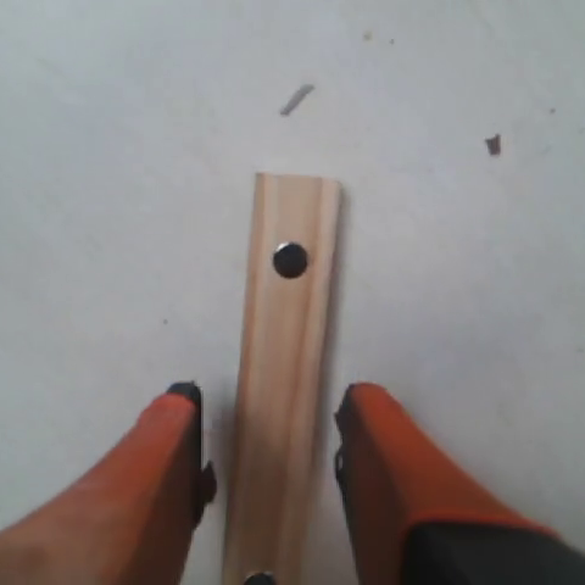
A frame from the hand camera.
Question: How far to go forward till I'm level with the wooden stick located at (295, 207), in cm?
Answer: 1.2

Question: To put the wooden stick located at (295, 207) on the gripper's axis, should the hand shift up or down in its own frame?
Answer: up

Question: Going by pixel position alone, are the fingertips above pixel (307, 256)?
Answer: no

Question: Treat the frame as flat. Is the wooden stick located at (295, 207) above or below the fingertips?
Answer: above

